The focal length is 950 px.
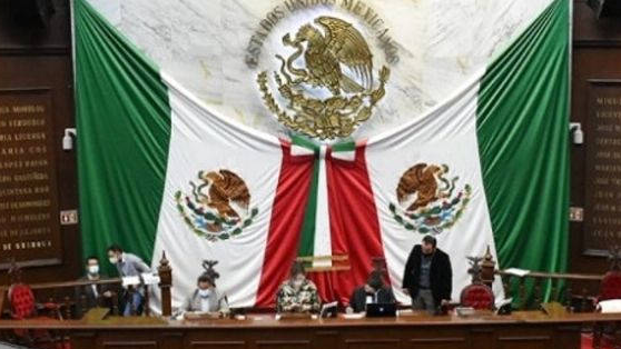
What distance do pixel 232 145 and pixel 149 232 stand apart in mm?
1303

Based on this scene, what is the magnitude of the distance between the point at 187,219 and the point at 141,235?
1.70 ft

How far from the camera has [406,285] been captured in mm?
9251

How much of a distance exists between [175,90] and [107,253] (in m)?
1.90

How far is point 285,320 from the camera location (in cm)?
803

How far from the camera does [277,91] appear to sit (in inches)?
403

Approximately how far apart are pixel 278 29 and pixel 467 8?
2.01 m

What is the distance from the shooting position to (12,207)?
33.6ft

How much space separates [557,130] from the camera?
396 inches

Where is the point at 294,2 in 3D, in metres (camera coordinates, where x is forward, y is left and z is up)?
(10.05, 0.17, 1.81)

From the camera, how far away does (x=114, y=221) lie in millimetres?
10225

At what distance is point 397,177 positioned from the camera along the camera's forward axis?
405 inches

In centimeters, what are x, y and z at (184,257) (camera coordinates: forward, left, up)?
(1032, 138, -90)

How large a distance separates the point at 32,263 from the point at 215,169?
225cm

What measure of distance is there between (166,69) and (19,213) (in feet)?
7.36

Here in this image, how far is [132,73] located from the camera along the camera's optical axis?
10085 millimetres

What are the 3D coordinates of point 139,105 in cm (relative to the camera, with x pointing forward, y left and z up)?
(1012, 181, 74)

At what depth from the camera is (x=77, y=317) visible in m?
9.27
